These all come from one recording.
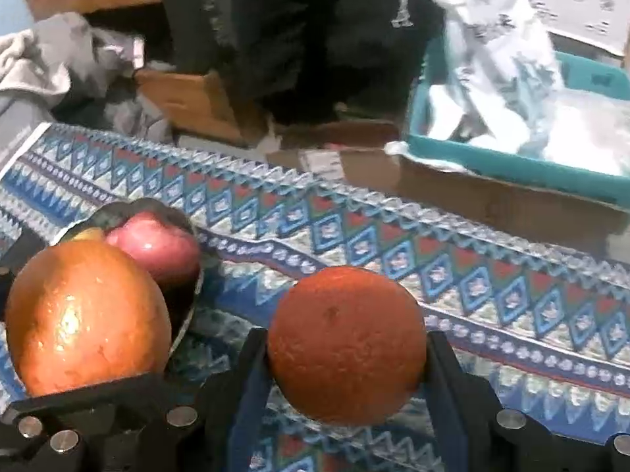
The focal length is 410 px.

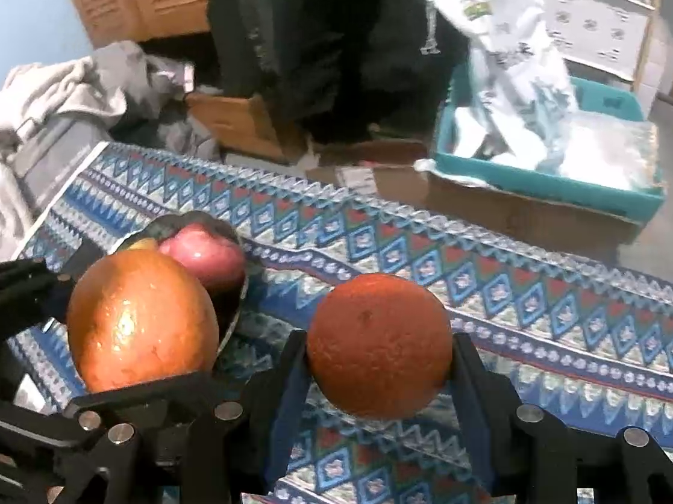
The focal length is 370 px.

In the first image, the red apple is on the left.
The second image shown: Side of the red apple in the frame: left.
